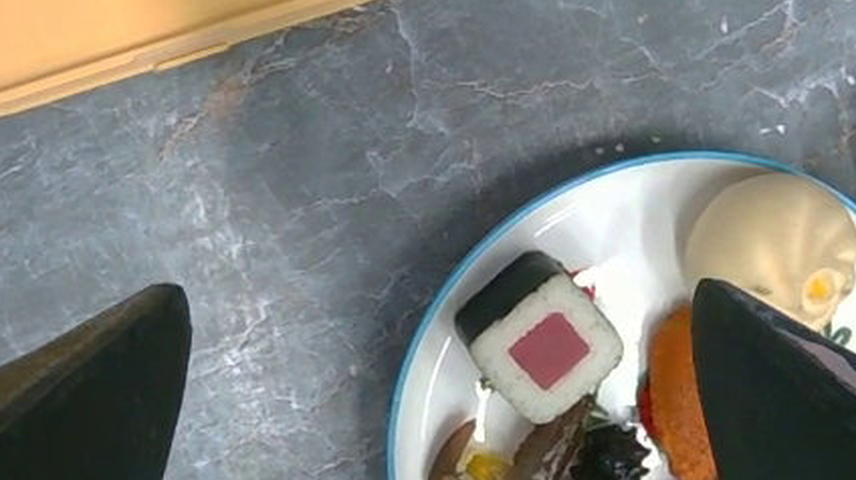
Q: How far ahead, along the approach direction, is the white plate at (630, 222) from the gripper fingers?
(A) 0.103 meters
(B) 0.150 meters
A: A
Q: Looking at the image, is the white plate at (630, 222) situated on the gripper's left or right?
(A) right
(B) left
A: A
